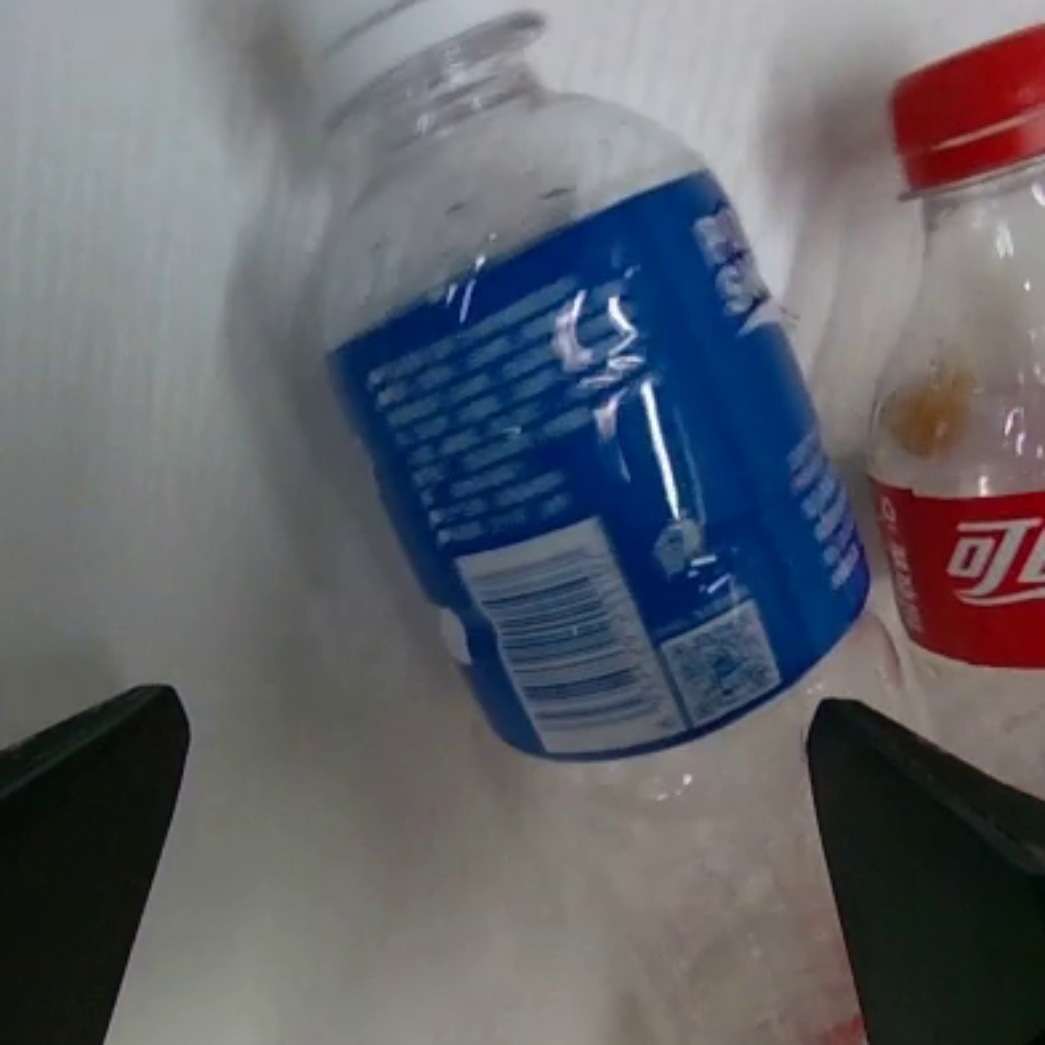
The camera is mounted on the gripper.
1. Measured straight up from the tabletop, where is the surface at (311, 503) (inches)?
0.0 inches.
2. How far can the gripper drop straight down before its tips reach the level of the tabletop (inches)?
2.0 inches.
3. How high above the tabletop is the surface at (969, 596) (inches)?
1.8 inches.
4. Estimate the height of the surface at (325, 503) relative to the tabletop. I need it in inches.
0.0 inches.
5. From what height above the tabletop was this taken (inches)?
7.4 inches.
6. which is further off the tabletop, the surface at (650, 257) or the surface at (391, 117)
The surface at (650, 257).
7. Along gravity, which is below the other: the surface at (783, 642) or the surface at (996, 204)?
The surface at (996, 204).
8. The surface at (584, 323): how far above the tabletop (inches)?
2.4 inches.
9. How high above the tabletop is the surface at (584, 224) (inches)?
2.3 inches.
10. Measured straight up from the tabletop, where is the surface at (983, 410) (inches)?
1.9 inches.
